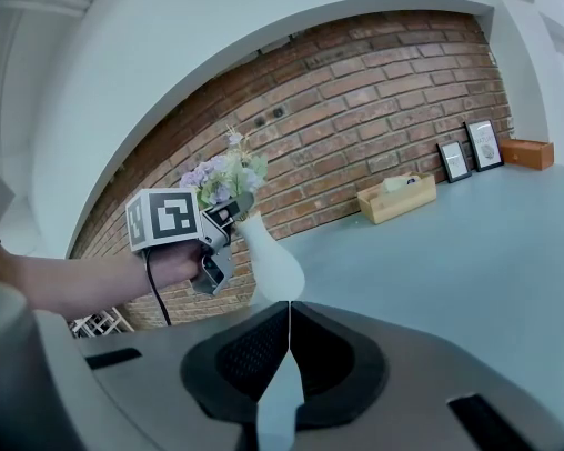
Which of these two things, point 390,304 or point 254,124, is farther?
point 254,124

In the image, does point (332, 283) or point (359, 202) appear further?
point (359, 202)

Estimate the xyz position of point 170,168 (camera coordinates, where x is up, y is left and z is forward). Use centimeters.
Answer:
(24.9, 50.2, 65.5)

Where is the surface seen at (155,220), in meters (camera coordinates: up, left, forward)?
(0.004, 0.140, 0.164)

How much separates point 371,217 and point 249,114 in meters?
0.54

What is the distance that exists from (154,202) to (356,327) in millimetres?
215

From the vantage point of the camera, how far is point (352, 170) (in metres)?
0.54

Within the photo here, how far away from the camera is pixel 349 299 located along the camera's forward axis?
29.5 cm

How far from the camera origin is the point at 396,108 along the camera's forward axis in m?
0.42

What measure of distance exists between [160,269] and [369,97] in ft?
2.33

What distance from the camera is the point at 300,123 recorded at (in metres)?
0.51

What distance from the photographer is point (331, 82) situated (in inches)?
17.19

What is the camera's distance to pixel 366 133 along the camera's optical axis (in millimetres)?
483

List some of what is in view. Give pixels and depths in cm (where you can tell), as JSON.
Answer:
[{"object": "orange box", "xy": [524, 152]}, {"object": "wooden tray", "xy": [404, 198], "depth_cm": 41.7}, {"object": "brick wall", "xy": [383, 114], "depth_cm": 44.5}]

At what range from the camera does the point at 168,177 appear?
67.5cm

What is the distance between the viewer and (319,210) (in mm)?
619

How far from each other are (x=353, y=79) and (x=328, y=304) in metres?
0.67

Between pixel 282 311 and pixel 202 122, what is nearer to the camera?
pixel 282 311
